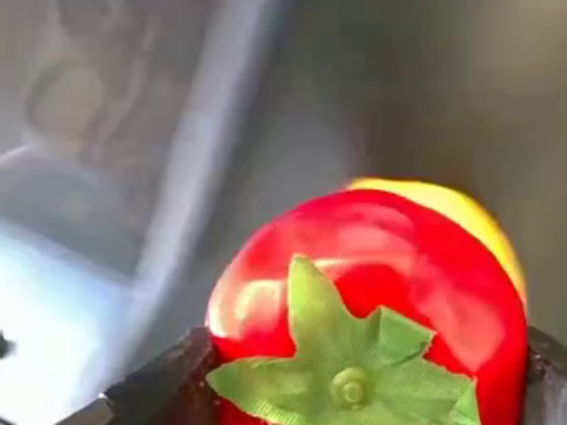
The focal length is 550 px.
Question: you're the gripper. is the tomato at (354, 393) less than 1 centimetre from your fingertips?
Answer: No.

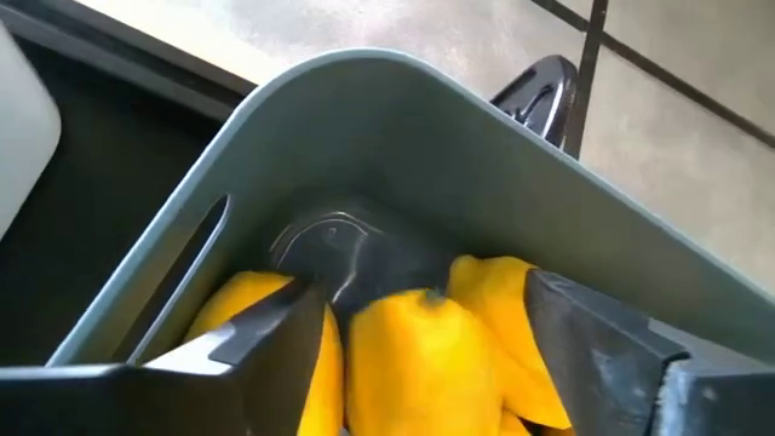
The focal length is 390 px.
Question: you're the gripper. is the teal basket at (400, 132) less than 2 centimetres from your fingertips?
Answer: No.

